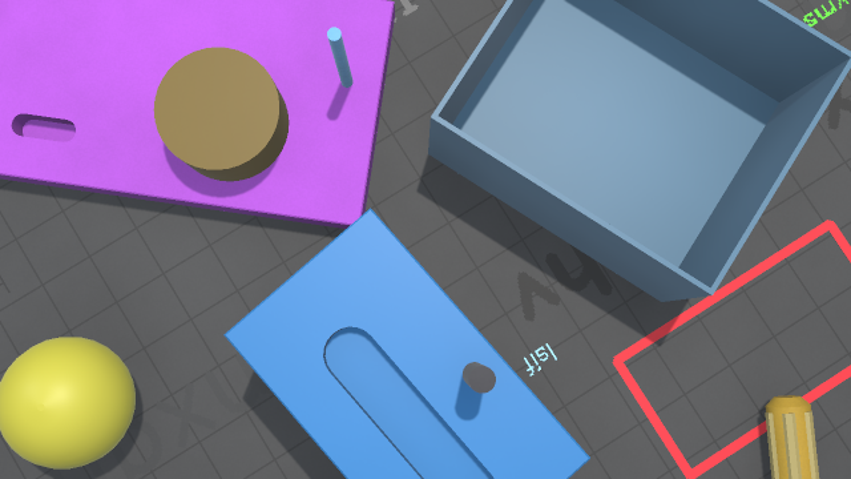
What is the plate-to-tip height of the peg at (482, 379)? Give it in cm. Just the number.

3

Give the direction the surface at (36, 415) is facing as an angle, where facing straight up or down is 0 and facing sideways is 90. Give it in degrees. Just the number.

8

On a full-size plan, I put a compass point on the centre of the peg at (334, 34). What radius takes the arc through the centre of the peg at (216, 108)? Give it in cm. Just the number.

4

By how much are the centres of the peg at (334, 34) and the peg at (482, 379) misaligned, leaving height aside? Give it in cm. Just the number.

11

